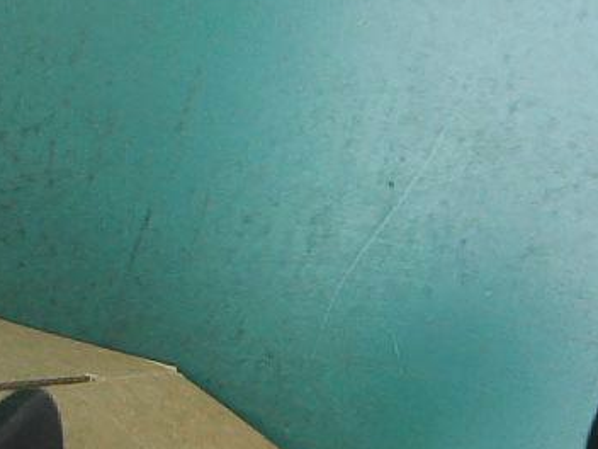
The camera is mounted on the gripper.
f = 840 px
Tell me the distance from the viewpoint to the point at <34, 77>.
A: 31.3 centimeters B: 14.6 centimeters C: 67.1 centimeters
A
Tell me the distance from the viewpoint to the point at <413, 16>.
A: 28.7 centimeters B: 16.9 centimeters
A
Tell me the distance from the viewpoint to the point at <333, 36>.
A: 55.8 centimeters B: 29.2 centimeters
B
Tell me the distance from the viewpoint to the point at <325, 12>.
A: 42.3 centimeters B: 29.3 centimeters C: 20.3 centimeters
B
